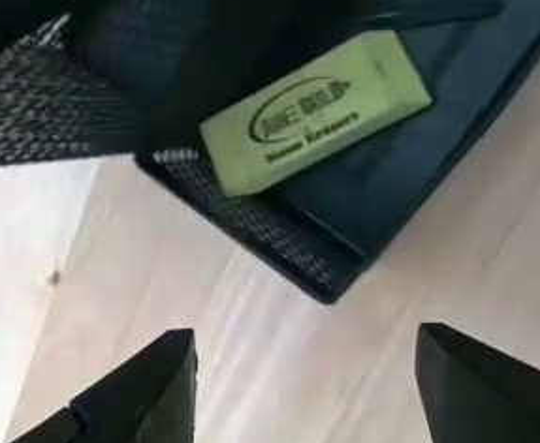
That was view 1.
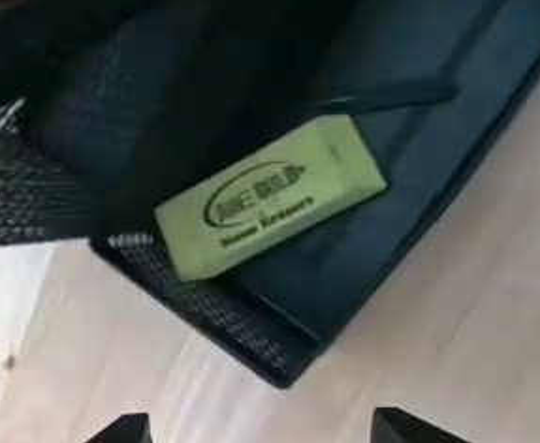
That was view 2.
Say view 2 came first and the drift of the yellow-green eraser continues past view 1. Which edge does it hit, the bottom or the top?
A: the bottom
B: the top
B

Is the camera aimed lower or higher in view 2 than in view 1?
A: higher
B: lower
A

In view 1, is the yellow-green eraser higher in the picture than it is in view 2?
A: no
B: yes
B

